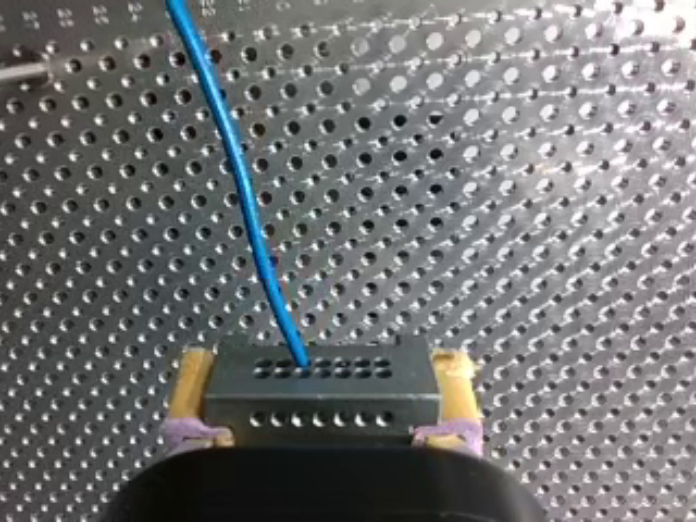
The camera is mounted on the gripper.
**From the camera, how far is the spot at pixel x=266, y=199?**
Roughly 393 millimetres.

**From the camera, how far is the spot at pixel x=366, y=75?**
Roughly 361 millimetres.

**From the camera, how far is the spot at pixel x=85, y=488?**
Roughly 474 millimetres.

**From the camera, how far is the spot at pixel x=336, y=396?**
Roughly 112 millimetres.

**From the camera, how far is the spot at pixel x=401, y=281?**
Roughly 403 millimetres.

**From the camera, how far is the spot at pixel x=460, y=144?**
Roughly 372 millimetres.

